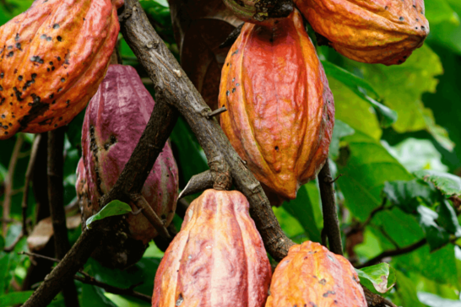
Operator: Estimate the camera's range to the thick brown branch at [196, 115]. Reply in plain English.
Robot: That's 68.5 cm.
Operator: Which is closer: the spot at [315, 132], the spot at [214, 9]? Reply in plain English.
Robot: The spot at [315, 132] is nearer.
Operator: From the camera, how far is the purple cacao pod at [116, 148]? Reply in plain English.
Robot: About 78.0 cm.
Operator: What distance is the spot at [354, 2] from the camera at? Reply in plain English.
Robot: Somewhere near 72.7 cm.
Operator: From where this photo was taken, how far away is the spot at [159, 185]? Reply in plain English.
Robot: The camera is 77.6 cm from the spot at [159, 185].
Operator: What's the 3D distance the thick brown branch at [196, 115] to the purple cacao pod at [116, 148]? Reply in plain English.
Robot: Roughly 12.6 cm in a straight line.
